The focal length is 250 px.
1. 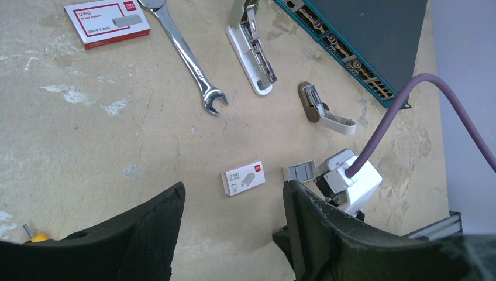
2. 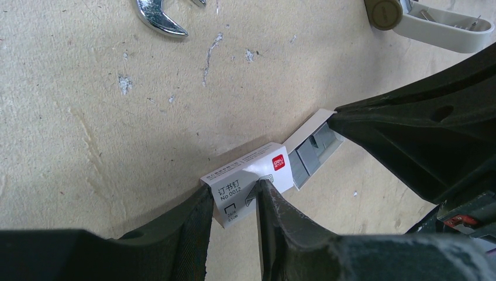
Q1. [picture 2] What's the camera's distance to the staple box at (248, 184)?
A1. approximately 0.146 m

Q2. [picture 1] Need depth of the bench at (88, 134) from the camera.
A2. approximately 0.248 m

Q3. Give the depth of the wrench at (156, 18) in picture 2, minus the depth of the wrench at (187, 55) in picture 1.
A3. -0.189 m

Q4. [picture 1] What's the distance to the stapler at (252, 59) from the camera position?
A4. approximately 0.337 m

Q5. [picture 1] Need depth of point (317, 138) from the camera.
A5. approximately 0.417 m

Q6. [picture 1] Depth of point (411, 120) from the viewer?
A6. approximately 0.591 m

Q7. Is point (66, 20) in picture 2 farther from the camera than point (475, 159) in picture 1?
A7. no

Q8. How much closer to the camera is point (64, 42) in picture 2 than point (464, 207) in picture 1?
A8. 0.563 m

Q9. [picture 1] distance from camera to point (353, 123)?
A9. approximately 0.367 m

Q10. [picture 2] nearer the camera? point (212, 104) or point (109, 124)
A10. point (109, 124)

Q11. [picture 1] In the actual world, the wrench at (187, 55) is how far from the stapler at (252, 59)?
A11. approximately 0.087 m

